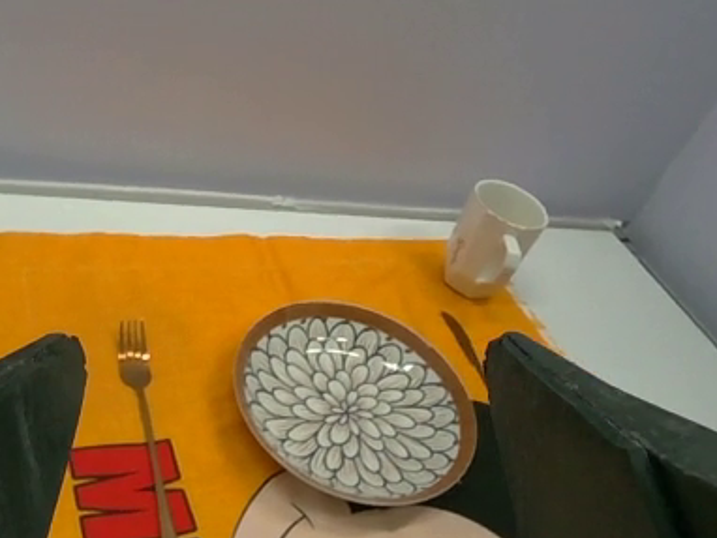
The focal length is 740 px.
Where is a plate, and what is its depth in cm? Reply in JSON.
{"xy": [353, 403], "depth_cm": 61.5}
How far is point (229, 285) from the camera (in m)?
0.689
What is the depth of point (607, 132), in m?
0.939
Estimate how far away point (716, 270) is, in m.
0.954
